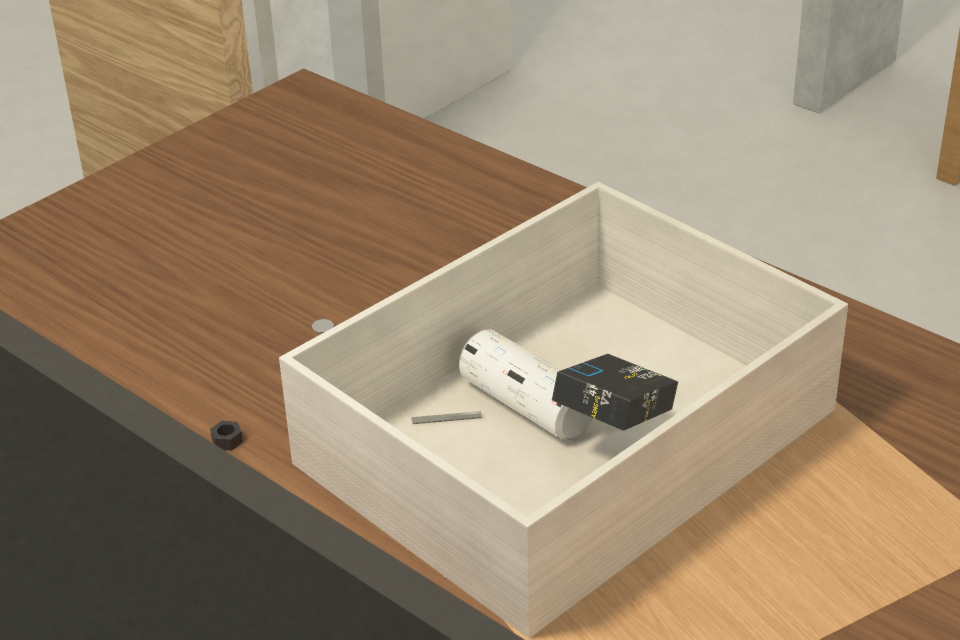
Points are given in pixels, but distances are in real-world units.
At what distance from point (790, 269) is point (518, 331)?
1315 mm

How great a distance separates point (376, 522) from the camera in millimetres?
1404

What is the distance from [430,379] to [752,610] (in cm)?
39.8

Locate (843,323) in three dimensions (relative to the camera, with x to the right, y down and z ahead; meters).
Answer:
(0.322, 0.003, 1.455)

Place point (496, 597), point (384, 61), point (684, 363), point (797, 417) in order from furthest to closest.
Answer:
point (384, 61), point (684, 363), point (797, 417), point (496, 597)

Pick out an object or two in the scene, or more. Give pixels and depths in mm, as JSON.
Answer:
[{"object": "nut", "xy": [227, 435], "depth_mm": 1491}, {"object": "box", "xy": [614, 391], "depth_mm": 1392}]

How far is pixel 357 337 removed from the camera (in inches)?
57.28

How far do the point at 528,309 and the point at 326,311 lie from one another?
8.24 inches

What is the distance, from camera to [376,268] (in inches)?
68.02

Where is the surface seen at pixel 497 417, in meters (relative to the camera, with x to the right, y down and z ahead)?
(0.016, 0.090, 1.516)

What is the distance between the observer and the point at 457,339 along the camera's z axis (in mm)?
1558

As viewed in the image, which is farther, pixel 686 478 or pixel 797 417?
pixel 797 417

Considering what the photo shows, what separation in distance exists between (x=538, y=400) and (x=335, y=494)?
0.652ft

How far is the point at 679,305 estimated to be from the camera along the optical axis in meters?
1.60

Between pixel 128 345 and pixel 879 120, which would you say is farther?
pixel 879 120

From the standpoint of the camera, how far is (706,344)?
159.8cm

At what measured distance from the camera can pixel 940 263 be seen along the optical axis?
2.84 metres

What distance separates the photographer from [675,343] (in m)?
1.60
